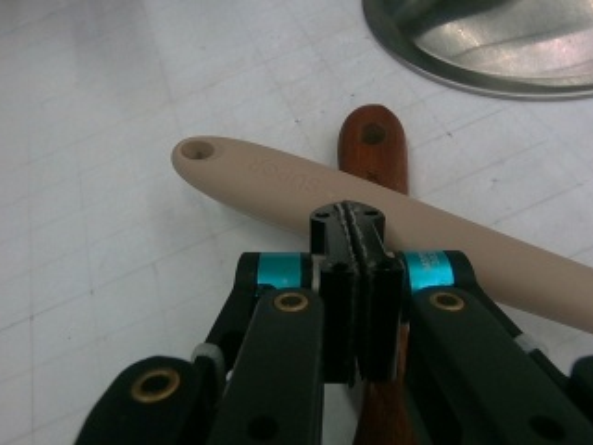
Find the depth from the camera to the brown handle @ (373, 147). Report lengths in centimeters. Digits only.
13.5

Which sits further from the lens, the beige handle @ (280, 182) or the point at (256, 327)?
beige handle @ (280, 182)

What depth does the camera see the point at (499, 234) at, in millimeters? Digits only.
88

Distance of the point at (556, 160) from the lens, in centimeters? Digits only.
13.4

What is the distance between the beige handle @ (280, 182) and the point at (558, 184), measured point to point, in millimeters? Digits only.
94

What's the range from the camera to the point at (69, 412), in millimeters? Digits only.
126

